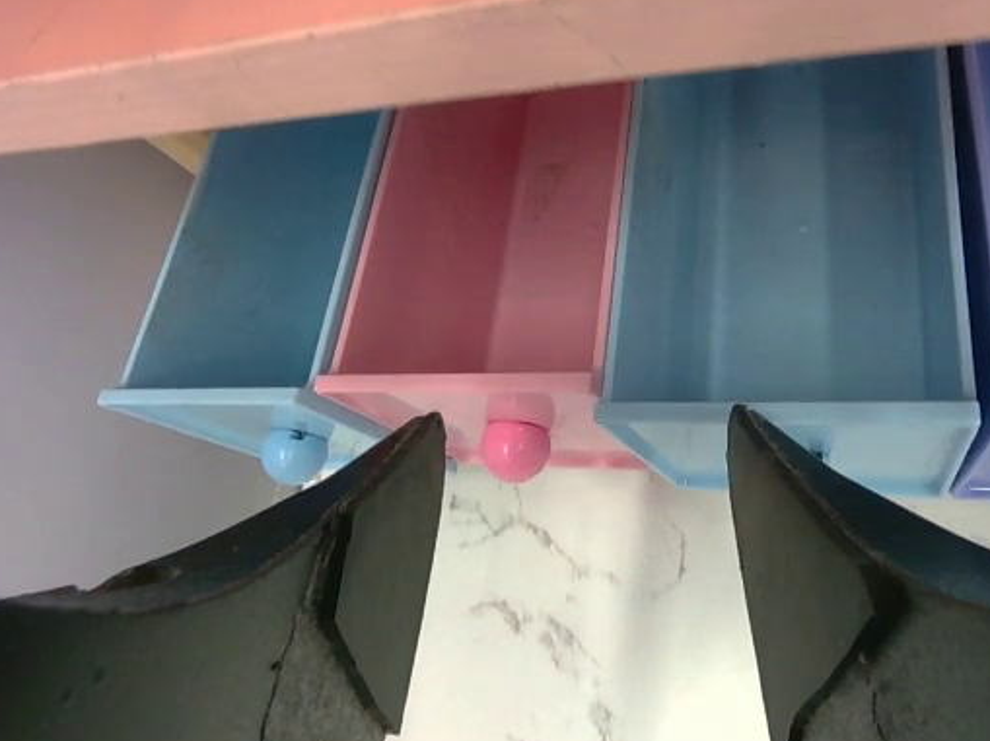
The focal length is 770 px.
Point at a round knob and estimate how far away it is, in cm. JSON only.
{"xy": [514, 450], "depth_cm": 19.2}
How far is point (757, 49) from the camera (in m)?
0.084
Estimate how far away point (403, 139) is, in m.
0.216
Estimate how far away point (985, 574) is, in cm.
7.2
